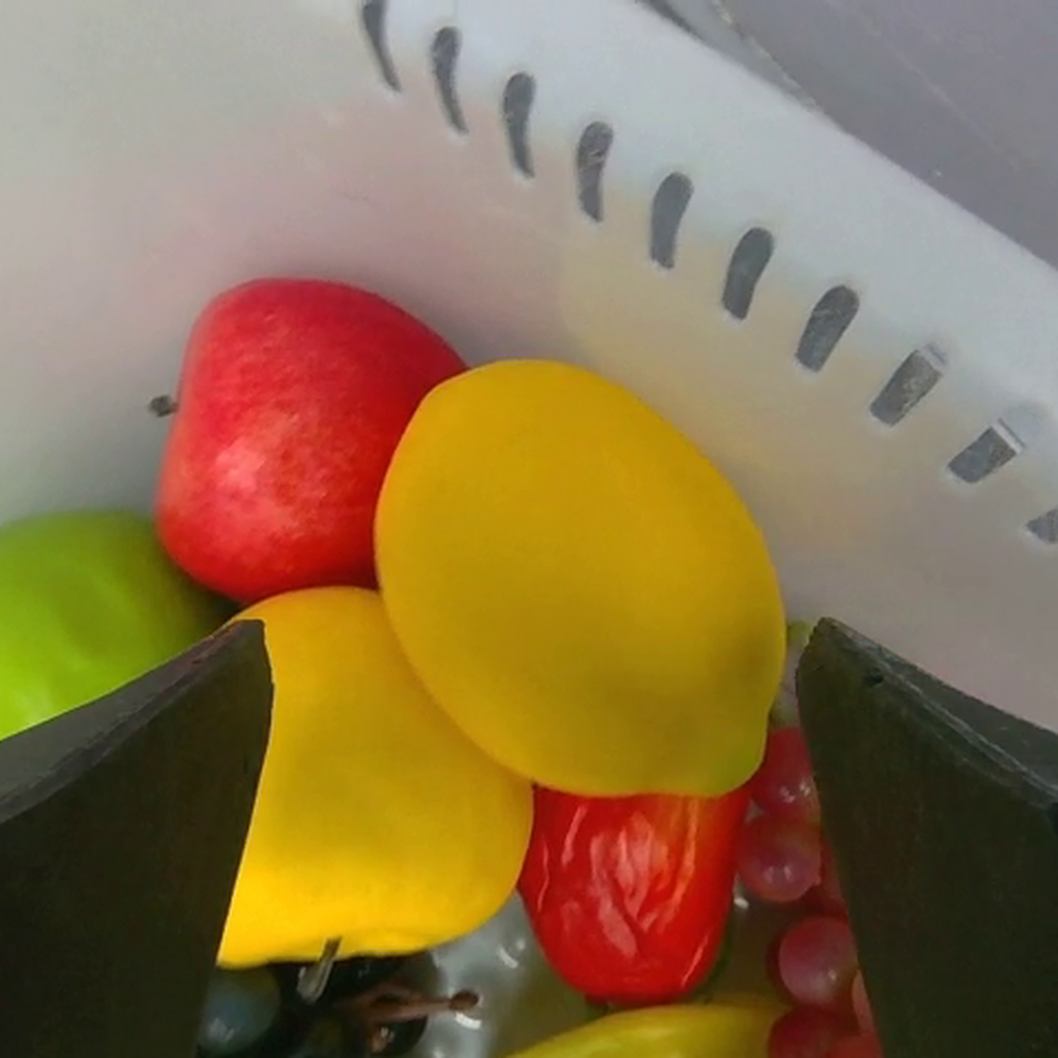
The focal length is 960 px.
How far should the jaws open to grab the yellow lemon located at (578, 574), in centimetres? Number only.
6.9
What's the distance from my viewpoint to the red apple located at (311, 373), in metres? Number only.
0.192
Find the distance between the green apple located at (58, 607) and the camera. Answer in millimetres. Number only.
197
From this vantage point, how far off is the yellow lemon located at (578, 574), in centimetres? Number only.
15.2
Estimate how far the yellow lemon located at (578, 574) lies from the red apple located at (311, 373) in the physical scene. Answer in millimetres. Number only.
77
